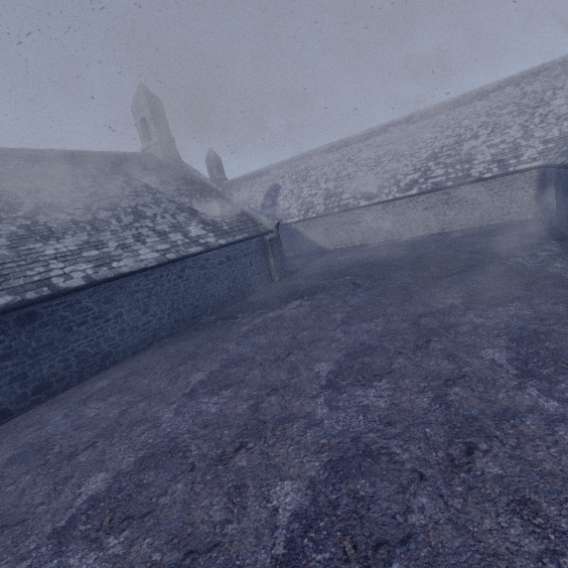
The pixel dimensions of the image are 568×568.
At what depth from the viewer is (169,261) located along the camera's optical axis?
12.4 meters

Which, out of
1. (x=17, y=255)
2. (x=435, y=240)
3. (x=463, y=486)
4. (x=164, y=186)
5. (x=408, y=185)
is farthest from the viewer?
(x=408, y=185)

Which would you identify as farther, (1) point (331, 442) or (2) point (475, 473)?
(1) point (331, 442)

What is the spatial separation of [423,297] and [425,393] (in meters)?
5.27

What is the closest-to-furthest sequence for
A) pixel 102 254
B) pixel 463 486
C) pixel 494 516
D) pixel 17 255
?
1. pixel 494 516
2. pixel 463 486
3. pixel 17 255
4. pixel 102 254

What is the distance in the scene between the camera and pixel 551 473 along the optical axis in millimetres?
3630

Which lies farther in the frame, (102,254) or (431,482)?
(102,254)

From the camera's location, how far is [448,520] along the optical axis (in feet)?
11.0

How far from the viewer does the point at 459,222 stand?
21.2 metres

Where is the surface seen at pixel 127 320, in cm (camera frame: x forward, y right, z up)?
(1101, -550, -127)

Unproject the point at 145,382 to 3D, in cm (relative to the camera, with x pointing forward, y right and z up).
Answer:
(857, -379, -270)

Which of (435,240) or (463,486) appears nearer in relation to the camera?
(463,486)

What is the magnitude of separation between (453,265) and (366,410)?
31.9 feet

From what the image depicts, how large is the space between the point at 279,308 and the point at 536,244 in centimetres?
1071

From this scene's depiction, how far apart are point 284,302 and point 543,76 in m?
23.4

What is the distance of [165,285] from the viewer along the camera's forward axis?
12375 mm

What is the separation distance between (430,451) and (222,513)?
2.84 m

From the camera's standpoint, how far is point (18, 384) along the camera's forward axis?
836 cm

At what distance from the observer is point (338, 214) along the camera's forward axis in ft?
83.0

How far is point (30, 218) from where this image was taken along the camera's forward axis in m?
11.0

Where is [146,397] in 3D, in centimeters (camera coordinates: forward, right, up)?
(769, -338, -279)

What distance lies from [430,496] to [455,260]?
1192 centimetres

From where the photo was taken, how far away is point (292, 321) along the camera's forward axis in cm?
1080
